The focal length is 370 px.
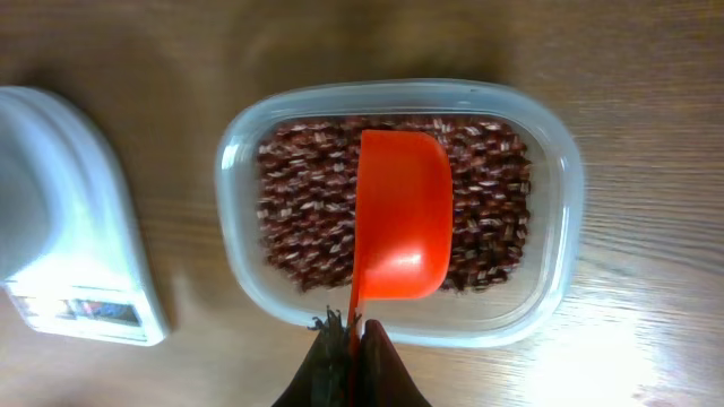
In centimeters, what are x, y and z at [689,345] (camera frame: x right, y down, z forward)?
(19.5, 8.4, 21.5)

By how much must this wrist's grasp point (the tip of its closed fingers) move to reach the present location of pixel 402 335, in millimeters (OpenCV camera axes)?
(21, 30, 85)

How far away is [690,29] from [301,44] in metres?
0.20

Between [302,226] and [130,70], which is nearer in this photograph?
[302,226]

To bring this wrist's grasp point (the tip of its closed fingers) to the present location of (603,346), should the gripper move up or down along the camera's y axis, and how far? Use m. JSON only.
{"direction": "down", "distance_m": 0.056}

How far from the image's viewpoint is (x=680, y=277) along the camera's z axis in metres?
0.20

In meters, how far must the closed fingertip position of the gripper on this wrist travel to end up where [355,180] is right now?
0.10

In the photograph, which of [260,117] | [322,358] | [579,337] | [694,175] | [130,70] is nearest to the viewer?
[322,358]

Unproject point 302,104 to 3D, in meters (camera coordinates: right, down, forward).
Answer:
(-0.025, -0.043, 0.161)

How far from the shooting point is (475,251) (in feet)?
0.62

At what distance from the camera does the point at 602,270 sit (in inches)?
8.49

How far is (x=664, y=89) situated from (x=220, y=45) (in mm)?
255

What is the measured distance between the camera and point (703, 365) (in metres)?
0.22

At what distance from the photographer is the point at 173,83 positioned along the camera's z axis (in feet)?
0.84

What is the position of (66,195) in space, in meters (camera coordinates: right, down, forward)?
(-0.211, -0.006, 0.262)

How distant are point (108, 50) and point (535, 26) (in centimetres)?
28.2

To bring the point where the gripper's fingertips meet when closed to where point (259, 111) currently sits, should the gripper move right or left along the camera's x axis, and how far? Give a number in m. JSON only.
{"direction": "left", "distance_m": 0.044}

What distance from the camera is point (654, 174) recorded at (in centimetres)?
19.5

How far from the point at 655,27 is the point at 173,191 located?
31.6cm

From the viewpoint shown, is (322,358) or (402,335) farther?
(402,335)

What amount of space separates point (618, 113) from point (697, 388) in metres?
0.18

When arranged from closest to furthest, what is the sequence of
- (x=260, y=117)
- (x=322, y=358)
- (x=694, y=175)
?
(x=322, y=358)
(x=260, y=117)
(x=694, y=175)

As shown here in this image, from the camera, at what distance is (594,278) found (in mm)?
218

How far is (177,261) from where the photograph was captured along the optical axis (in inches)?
11.98

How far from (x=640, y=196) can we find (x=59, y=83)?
40.5 cm

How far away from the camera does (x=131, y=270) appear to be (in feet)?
0.96
